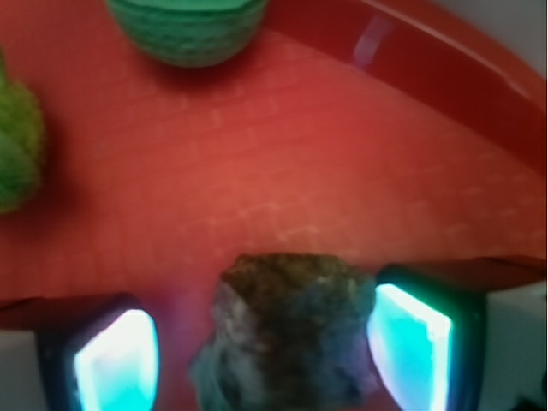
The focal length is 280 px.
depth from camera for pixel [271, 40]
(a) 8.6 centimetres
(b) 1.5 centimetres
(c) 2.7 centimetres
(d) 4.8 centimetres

(a) 8.6 centimetres

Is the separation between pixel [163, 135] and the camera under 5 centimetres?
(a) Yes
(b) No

(b) No

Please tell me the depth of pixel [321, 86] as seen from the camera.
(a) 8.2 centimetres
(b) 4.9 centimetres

(a) 8.2 centimetres

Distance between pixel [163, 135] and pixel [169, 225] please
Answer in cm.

2.6 centimetres

